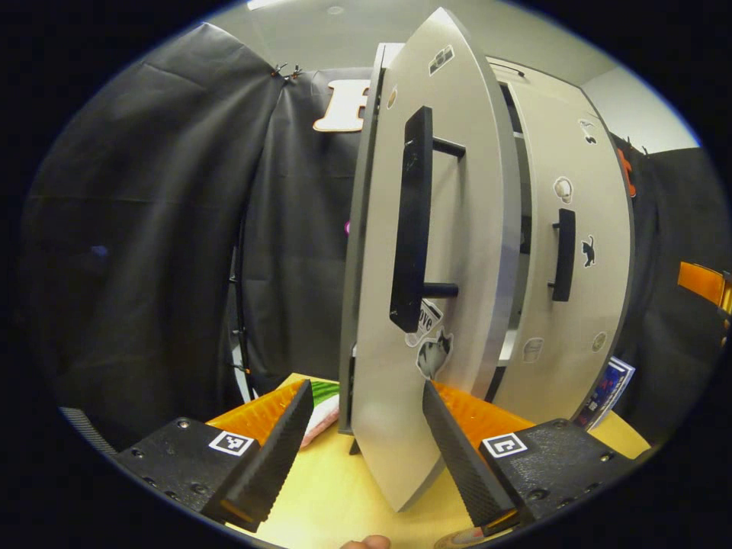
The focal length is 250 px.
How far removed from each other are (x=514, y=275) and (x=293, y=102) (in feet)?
3.108

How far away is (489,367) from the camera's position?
10.0 centimetres

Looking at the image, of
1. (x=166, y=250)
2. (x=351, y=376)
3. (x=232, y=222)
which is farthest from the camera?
(x=232, y=222)

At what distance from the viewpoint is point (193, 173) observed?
42.3 centimetres

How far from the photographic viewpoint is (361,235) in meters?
0.334

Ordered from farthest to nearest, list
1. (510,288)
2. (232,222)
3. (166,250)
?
1. (232,222)
2. (166,250)
3. (510,288)

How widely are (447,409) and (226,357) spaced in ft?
2.634

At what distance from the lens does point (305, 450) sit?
398 millimetres

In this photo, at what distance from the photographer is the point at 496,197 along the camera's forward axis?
0.096m

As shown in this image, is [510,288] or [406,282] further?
[406,282]

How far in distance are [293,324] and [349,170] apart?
1.820ft

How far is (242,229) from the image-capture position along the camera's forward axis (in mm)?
654

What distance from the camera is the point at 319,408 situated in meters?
0.453

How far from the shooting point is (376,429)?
237mm

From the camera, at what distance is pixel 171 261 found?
1.380ft

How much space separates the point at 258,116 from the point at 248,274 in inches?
23.00

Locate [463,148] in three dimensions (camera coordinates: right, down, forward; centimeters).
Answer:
(5.7, -8.4, 11.7)

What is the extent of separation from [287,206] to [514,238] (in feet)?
2.278

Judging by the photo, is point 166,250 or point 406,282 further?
point 166,250

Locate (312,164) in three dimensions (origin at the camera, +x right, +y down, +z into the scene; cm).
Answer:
(-16.4, -37.7, 65.6)

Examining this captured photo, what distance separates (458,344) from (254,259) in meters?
0.683

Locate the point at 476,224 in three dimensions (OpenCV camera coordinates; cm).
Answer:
(5.6, -2.9, 11.2)

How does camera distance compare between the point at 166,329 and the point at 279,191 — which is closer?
the point at 166,329
